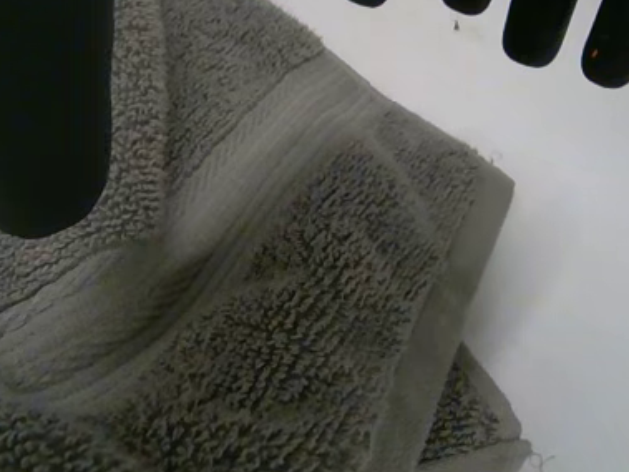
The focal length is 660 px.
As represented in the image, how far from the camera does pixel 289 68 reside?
25.3 centimetres

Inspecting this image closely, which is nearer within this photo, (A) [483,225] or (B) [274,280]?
(B) [274,280]

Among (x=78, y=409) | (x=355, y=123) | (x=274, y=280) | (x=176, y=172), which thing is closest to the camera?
(x=78, y=409)

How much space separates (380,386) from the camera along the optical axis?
0.155 meters

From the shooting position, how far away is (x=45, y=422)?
0.111m

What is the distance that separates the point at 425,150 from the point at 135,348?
150 millimetres

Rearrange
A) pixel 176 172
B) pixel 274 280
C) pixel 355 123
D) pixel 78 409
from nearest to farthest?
pixel 78 409, pixel 274 280, pixel 176 172, pixel 355 123

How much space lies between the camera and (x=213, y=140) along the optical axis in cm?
21.9

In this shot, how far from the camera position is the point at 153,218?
0.170 metres

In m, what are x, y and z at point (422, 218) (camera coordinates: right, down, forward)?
(0.037, -0.006, 0.221)

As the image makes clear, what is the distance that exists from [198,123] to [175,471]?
0.130 m

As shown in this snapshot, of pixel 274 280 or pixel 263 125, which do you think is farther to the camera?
pixel 263 125

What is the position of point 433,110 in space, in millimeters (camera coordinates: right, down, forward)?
(55, -58, 296)

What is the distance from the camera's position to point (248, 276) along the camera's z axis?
6.92 inches

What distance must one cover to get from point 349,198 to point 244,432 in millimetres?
90

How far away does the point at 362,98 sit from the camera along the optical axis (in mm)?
271

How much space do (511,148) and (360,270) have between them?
0.147 m

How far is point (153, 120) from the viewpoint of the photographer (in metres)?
0.179

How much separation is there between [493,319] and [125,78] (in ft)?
0.464

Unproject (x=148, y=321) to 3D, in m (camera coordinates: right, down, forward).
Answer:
(-0.040, 0.021, 0.166)

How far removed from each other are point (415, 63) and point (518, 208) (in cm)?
9.6

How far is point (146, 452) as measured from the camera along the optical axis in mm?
120
